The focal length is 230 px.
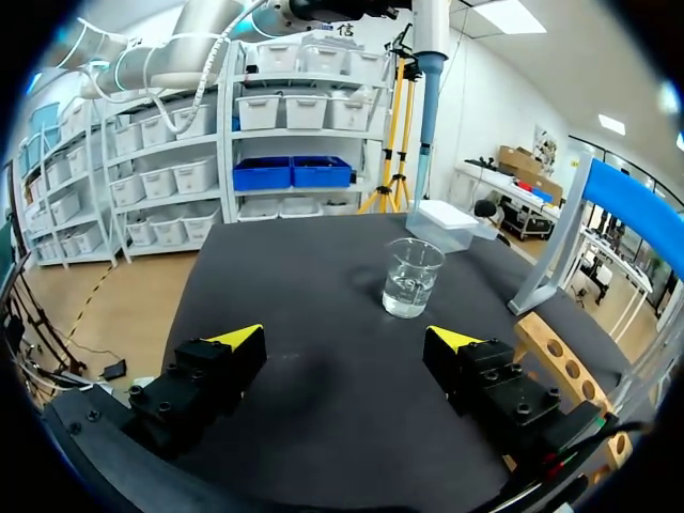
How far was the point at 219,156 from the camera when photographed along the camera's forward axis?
4.239 feet

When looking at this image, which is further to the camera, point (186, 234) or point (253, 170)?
point (186, 234)

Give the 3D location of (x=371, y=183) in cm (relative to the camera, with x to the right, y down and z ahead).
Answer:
(20.4, -54.6, 179.6)

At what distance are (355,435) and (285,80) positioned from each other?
1.77m

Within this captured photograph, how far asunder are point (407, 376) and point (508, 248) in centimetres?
45.5

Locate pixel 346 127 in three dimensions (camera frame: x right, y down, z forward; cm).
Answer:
(0.1, -85.4, 142.0)

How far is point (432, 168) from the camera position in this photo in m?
2.38

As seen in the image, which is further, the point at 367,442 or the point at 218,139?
the point at 218,139

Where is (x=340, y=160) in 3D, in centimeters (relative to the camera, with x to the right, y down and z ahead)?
(-5.3, -75.8, 182.5)

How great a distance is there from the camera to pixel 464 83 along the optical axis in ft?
6.24

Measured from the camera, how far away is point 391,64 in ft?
4.05

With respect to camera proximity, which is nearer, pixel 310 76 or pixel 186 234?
pixel 310 76

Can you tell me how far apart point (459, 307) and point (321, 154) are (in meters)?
2.02

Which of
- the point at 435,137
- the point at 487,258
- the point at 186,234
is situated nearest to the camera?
the point at 487,258

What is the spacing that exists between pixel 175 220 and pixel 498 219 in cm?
346.7

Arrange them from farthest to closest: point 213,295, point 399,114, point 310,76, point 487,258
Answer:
1. point 399,114
2. point 310,76
3. point 487,258
4. point 213,295

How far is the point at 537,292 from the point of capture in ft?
0.96

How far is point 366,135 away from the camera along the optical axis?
4.877ft

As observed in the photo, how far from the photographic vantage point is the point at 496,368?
0.197ft

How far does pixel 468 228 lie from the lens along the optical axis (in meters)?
0.40

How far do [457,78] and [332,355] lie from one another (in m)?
3.01

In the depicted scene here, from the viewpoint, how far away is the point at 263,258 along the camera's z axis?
0.36 metres

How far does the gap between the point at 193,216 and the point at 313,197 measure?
1105 mm
